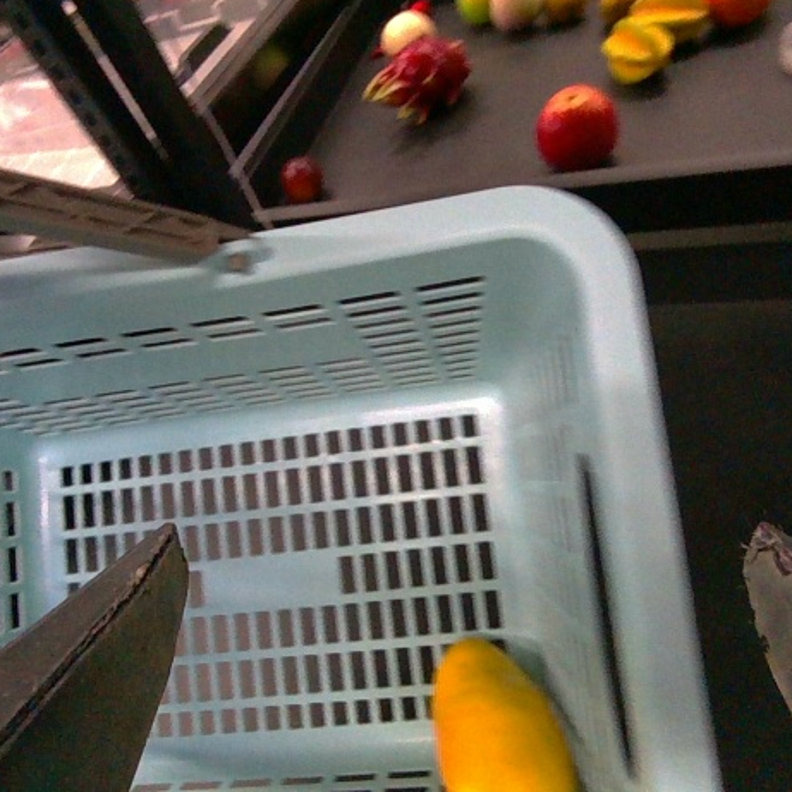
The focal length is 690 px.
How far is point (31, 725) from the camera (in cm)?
6.5
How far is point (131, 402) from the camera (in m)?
0.37
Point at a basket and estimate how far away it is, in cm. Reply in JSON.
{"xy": [359, 260], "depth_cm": 21.5}
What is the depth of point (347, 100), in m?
1.16
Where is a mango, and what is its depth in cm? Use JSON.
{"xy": [497, 727], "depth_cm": 29.9}
